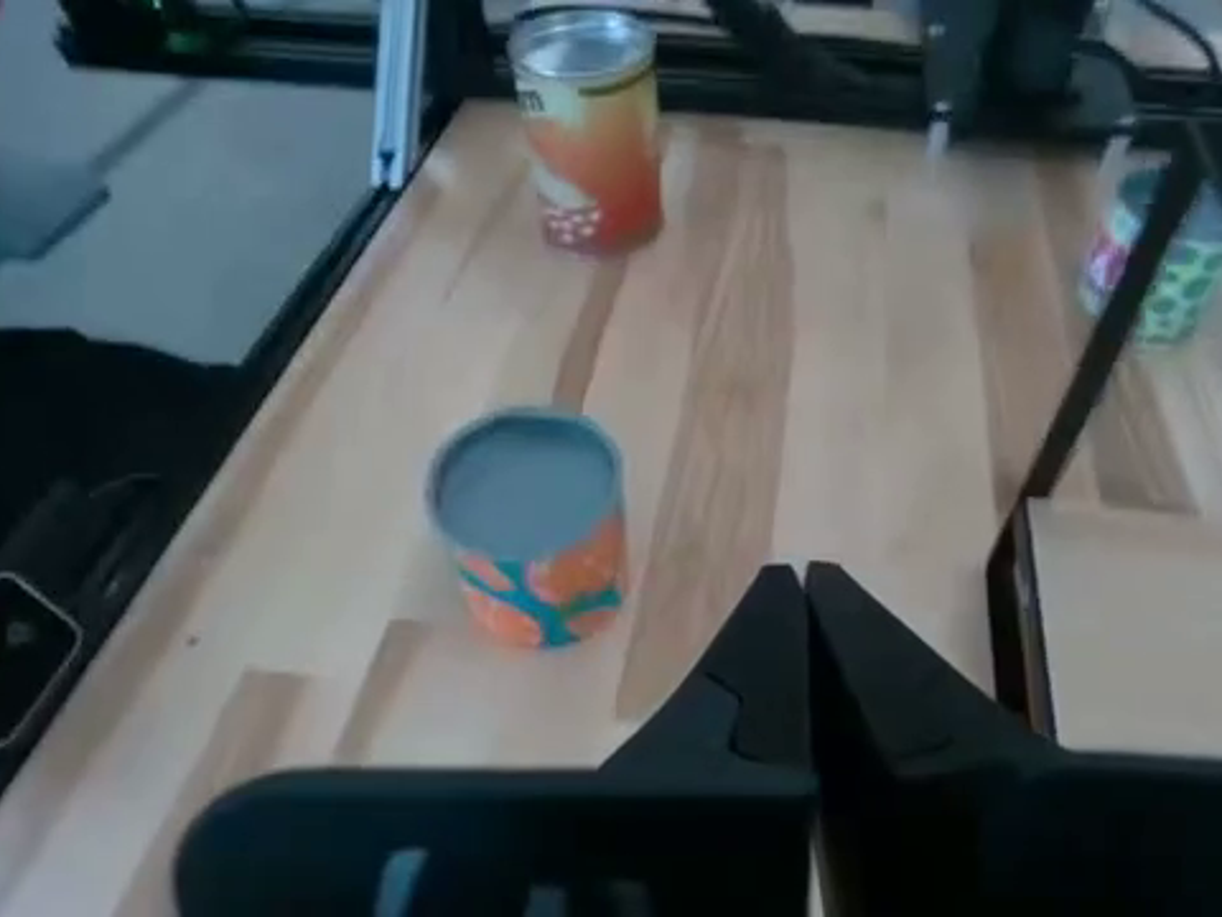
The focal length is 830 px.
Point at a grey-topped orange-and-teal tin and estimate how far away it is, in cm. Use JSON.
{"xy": [530, 531], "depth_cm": 25.7}
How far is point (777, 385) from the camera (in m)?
0.382
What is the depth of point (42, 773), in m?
0.263
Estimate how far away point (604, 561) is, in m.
0.274
